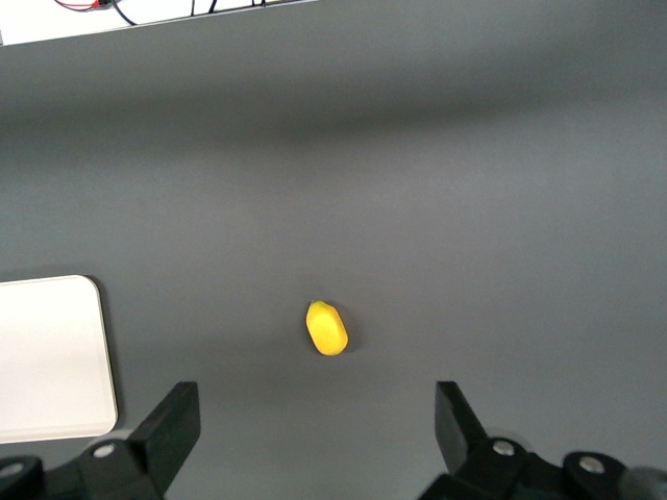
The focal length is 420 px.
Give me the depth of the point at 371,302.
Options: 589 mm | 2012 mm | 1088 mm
589 mm
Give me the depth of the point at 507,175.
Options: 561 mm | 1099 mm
561 mm
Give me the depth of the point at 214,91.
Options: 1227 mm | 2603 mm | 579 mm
579 mm
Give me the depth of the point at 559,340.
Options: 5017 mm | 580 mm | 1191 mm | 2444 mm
580 mm
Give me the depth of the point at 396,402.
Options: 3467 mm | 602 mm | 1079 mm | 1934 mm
602 mm
